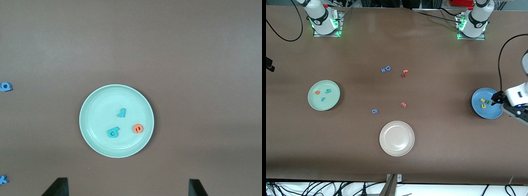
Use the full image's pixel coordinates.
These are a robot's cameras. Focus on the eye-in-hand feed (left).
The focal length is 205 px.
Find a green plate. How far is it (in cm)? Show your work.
Position in the image: (93, 122)
Edge pixels: (79, 121), (154, 121)
Apparent span = 154 - 79 = 75 px
Actual span ≈ 20.0 cm
Distance from the camera = focal length × actual span / apparent span = 205 × 20.0 / 75 = 54.7 cm
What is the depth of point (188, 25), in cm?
52.1
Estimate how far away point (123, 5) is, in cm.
52.1
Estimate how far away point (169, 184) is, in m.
0.585
